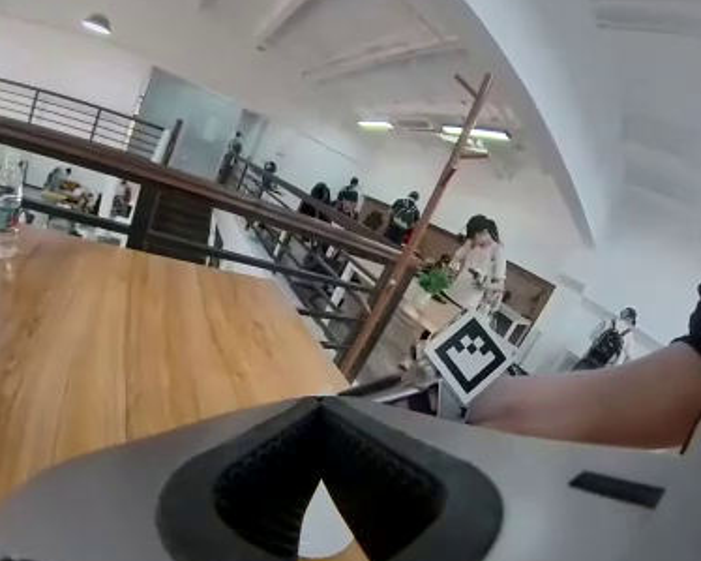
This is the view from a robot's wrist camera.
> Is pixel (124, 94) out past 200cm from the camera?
Yes.
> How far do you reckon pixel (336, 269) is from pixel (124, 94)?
518.7cm.
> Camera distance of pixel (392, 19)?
271.0cm.
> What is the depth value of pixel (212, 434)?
7.5cm.
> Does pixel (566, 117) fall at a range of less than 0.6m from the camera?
No.
